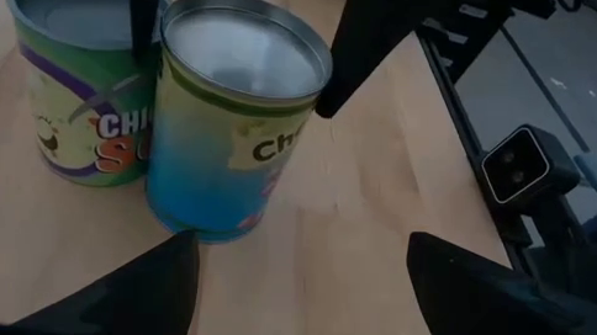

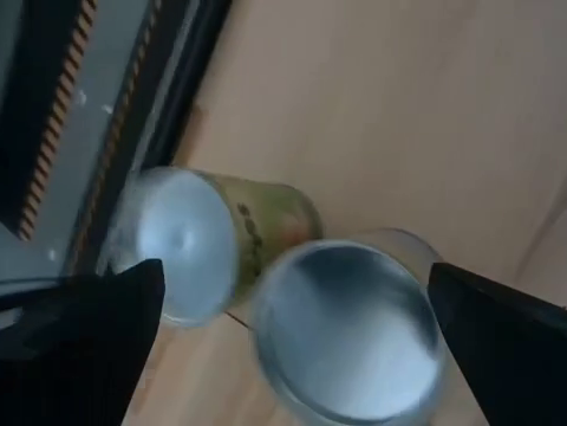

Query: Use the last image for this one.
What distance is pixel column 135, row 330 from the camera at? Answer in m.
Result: It's roughly 0.085 m from the lens.
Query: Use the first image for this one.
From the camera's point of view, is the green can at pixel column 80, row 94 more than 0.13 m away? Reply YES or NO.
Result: YES
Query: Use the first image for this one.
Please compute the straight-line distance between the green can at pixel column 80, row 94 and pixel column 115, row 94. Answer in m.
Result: ~0.013 m
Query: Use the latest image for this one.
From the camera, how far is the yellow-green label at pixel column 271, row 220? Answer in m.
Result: 0.171 m or so.
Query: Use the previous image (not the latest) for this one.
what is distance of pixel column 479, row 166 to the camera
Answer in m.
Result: 0.320 m or so.
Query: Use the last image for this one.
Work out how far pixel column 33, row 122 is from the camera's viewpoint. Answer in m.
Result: Roughly 1.680 m from the viewpoint.
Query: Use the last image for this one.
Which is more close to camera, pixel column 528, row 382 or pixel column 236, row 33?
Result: Pixel column 528, row 382 is nearer.
